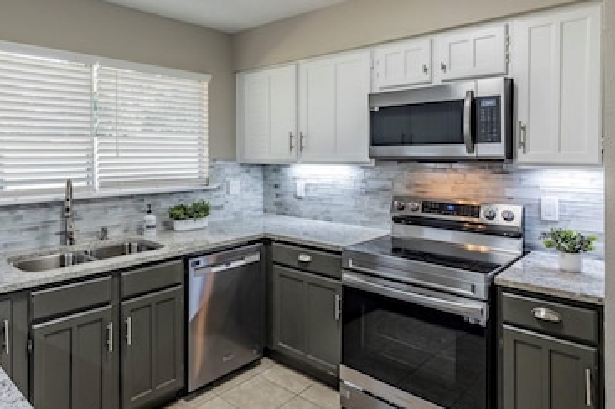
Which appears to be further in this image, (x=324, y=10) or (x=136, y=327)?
(x=324, y=10)

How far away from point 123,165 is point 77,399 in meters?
1.48

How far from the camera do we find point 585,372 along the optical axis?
6.61ft

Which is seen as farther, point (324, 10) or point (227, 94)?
point (227, 94)

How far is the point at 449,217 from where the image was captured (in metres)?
2.84

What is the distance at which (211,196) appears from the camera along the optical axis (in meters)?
3.63

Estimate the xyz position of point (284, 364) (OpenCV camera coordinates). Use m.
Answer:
(-0.19, 1.11, 3.24)

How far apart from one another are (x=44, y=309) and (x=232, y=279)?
1.16 m

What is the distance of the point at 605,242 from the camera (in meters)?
1.89

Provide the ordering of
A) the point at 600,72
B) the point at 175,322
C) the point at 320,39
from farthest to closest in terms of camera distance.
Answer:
the point at 320,39, the point at 175,322, the point at 600,72

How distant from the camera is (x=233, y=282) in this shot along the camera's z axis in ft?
9.67

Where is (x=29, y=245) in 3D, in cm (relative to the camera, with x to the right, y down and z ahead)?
(-168, 24, 251)

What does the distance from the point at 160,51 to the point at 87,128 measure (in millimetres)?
817

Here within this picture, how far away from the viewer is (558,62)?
2.23 meters

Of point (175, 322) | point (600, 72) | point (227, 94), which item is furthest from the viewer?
point (227, 94)

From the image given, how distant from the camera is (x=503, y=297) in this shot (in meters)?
2.17

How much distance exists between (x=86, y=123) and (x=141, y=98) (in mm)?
467

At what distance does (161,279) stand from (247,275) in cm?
65

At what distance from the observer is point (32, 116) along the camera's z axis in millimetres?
2470

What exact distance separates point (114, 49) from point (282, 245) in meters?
1.79

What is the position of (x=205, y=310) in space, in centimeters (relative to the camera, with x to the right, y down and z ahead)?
(-66, 66, 280)

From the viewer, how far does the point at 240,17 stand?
10.5ft
